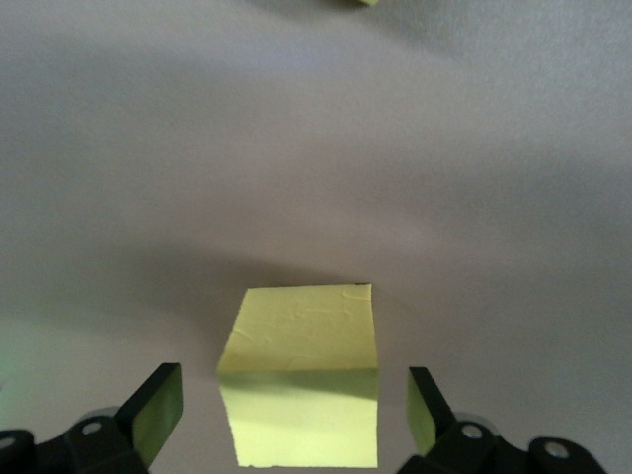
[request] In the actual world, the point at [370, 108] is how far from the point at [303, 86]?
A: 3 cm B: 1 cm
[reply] A
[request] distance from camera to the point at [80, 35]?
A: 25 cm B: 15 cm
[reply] B
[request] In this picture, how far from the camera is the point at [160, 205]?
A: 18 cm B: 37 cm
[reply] A
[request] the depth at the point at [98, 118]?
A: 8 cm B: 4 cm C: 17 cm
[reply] C
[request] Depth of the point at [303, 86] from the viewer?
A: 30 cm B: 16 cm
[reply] B
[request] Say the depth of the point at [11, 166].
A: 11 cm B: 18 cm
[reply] B
